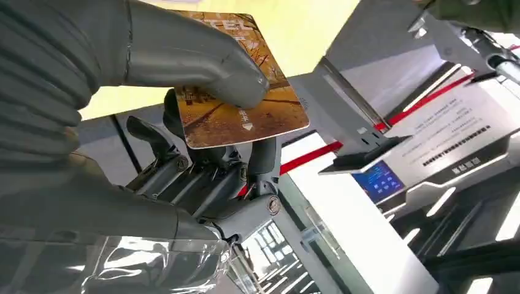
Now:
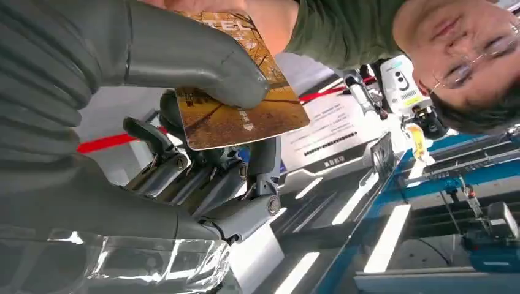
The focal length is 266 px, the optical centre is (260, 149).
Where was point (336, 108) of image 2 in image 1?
[453, 105]
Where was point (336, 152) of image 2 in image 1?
[465, 154]
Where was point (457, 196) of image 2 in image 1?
out of view
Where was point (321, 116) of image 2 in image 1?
[434, 117]
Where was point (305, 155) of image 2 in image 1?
[425, 166]
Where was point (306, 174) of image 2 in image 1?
[431, 187]
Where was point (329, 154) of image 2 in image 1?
[456, 158]
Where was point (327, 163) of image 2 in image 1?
[456, 169]
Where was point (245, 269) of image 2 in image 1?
out of view
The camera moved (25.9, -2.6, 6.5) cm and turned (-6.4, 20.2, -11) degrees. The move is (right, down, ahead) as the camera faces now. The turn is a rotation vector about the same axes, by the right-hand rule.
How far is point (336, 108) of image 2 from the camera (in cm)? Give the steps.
Match in image 1: (453, 105)
Lens distortion: small
With the camera's turn undone = (453, 105) rotated by (6.4, -20.2, 11) degrees = (344, 108)
Disparity in x = 344 - 336 = 8 px, too small to triangulate
Estimated depth ≈ 724.0 cm
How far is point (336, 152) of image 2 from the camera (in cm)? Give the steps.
Match in image 1: (465, 154)
Lens distortion: small
With the camera's turn undone = (465, 154) rotated by (6.4, -20.2, 11) degrees = (342, 150)
Disparity in x = 342 - 336 = 6 px, too small to triangulate
Estimated depth ≈ 752.8 cm
